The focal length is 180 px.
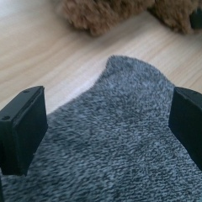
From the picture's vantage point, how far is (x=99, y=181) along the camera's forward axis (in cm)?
11.0

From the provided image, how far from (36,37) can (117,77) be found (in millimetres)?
90

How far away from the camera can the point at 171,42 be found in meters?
0.21

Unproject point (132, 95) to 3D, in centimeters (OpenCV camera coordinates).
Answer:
(2.5, -0.4, 14.7)

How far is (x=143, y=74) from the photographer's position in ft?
0.53

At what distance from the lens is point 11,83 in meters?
0.15

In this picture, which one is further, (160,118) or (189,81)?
(189,81)

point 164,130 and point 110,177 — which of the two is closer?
point 110,177

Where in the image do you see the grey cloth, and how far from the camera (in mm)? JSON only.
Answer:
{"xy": [116, 143], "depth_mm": 125}

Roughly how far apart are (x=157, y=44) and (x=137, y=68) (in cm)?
6.0

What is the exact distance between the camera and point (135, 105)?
14.4 cm

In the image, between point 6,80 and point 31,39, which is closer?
point 6,80

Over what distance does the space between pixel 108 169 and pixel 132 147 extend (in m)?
0.02

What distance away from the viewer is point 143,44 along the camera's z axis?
20.0 centimetres

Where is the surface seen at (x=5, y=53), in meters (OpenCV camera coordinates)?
(-0.086, -0.043, 0.162)

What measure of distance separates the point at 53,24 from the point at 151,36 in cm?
10.9

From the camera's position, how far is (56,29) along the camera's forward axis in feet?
0.61

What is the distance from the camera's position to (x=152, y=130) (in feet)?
0.45
